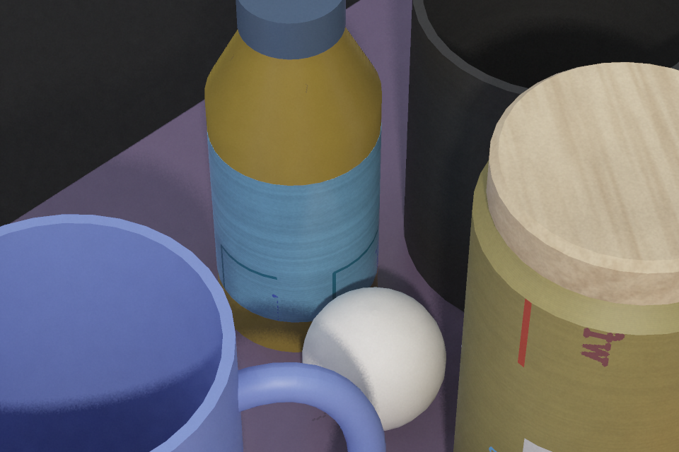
The distance from the camera to the bottle at <293, 167> comes out to 51.8cm.
The z-distance from the camera to the spot at pixel <616, 180> is 42.3cm.
The spot at pixel <514, 85> has a depth from the camera of 51.4cm.
